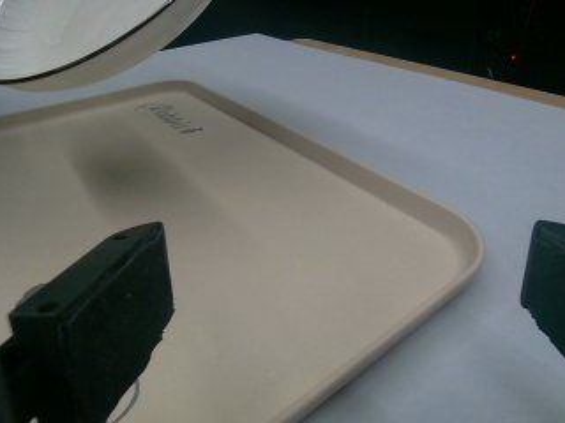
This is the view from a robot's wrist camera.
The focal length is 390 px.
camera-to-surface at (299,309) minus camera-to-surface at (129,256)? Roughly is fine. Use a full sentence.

The distance from the camera to the surface at (299,309) exceeds that to the surface at (129,256) by 0.09 m.

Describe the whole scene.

A beige tray with a raised rim and a small piece of dark script lettering lies on a pale surface. Part of a white, curved object with a dark line along its edge shows at the upper left, above the tray. Dark gripper fingers show at the left and right edges, and the background is dark with a small red light.

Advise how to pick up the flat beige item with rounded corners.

Grip it by its raised rim and keep it level.

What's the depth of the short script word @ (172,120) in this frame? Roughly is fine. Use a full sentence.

The short script word @ (172,120) lies at roughly 0.35 m from the camera.

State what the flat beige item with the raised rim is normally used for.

Carrying or holding items

